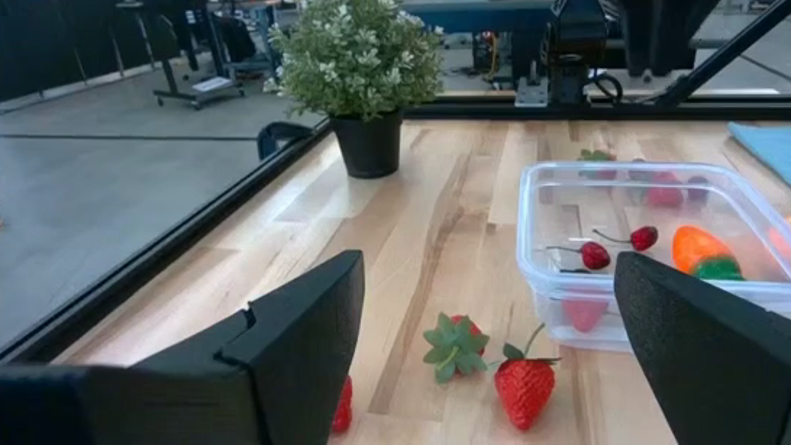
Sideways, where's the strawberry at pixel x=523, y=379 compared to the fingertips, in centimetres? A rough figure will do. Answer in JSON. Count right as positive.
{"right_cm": 3}
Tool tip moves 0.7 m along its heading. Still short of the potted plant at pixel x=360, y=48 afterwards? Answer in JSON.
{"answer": false}
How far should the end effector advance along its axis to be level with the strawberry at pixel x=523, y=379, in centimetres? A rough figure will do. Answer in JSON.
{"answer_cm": 11}
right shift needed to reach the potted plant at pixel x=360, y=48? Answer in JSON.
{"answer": false}
